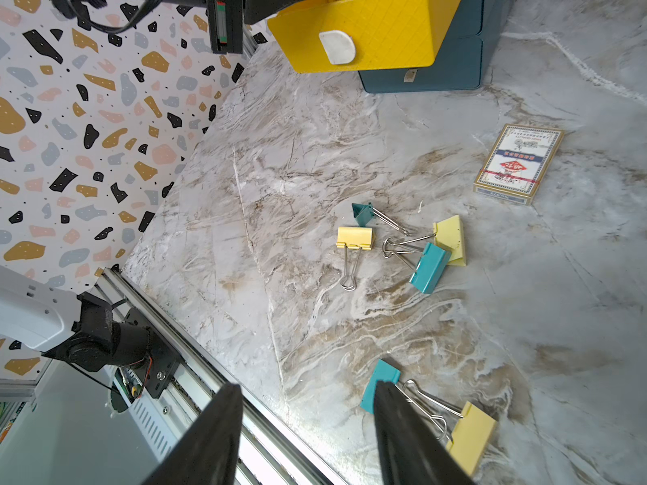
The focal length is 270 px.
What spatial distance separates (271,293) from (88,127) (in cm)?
57.2

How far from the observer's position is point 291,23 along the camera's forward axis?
0.287 meters

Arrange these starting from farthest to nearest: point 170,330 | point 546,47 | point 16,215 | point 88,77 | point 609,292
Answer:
point 88,77 → point 16,215 → point 170,330 → point 546,47 → point 609,292

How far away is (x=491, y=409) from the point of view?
0.857 ft

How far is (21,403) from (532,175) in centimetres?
105.1

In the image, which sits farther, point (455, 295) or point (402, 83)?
point (402, 83)

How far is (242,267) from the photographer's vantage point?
1.529 ft

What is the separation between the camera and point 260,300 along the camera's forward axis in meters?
0.422

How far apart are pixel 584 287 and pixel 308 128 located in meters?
0.460

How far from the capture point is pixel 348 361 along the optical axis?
1.085ft

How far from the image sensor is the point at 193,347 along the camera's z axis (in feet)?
1.457

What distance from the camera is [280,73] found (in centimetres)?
67.0

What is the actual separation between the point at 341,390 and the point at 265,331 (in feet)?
0.445

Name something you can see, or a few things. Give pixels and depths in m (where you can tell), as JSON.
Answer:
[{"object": "teal clip", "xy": [378, 374]}, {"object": "yellow clip", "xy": [473, 437], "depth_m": 0.247}]

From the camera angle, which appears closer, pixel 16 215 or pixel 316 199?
pixel 316 199

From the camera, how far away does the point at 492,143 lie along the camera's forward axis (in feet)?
1.197

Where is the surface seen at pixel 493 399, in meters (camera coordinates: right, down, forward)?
(0.157, 0.137, 0.263)

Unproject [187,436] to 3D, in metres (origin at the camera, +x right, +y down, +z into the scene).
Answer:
(-0.035, 0.045, 0.067)
